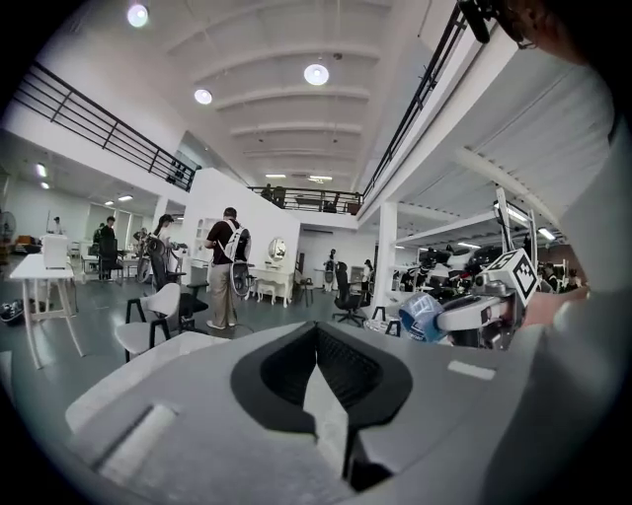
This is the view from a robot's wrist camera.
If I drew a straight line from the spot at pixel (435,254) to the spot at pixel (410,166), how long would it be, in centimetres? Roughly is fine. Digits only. 127
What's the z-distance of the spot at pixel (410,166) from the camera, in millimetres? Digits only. 1741
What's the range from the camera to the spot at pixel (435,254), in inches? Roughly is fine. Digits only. 61
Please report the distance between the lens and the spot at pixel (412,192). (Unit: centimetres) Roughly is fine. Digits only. 268
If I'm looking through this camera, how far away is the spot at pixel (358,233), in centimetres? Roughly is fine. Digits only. 540
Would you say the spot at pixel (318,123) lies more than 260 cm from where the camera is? Yes
